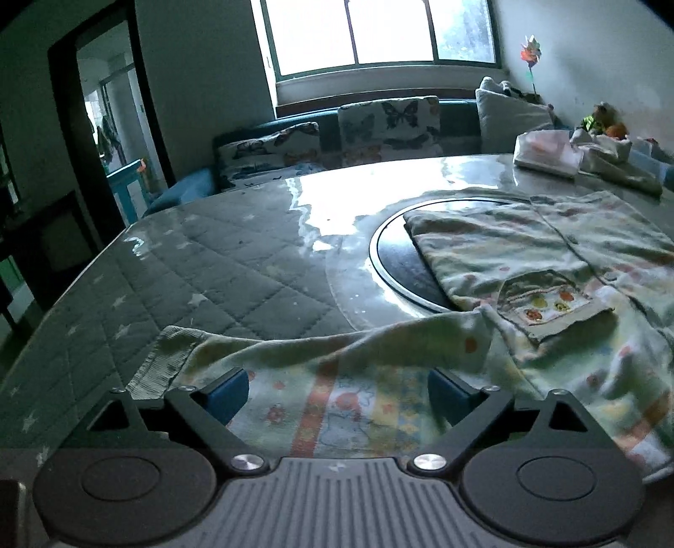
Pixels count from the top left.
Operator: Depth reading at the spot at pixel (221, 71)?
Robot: approx. 146.0 centimeters
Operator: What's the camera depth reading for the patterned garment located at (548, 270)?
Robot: approx. 21.6 centimeters
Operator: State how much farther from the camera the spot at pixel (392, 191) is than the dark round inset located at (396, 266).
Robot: approx. 14.8 centimeters
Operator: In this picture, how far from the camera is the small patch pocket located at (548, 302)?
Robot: approx. 19.4 centimeters
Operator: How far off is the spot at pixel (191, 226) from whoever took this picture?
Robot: approx. 43.6 centimeters
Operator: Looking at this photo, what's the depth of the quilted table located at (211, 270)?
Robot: approx. 30.8 centimeters
